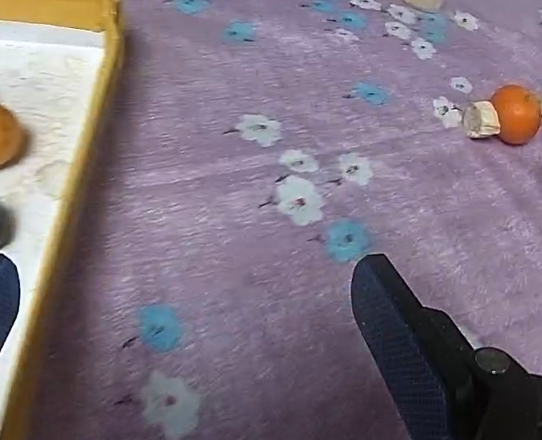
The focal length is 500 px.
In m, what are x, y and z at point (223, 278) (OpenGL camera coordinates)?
(-0.019, -0.024, -0.201)

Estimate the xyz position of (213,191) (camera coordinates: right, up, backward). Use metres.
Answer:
(-0.026, 0.013, -0.224)

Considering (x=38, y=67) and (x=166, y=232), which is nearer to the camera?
(x=166, y=232)

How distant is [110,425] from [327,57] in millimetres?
236

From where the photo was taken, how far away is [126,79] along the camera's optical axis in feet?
0.859

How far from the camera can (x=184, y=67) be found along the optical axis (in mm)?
272

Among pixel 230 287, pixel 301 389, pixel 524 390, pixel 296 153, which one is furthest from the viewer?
pixel 296 153

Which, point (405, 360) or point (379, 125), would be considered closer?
point (405, 360)

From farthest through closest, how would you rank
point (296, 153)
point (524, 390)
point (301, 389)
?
1. point (296, 153)
2. point (301, 389)
3. point (524, 390)

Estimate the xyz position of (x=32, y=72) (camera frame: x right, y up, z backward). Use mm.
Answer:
(-135, 81, -250)

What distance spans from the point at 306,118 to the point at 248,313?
11.5cm

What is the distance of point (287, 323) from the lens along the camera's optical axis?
0.634ft

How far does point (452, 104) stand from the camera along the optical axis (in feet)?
0.918

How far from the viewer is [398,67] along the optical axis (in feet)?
0.969

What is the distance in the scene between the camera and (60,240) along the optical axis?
6.31 inches

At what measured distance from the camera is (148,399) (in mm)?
167

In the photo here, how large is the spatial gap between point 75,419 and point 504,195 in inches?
8.84

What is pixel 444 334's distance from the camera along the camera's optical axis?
91 millimetres

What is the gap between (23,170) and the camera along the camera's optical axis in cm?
21.2

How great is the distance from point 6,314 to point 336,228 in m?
0.153

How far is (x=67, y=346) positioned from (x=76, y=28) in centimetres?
18.9

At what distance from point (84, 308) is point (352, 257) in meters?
0.113
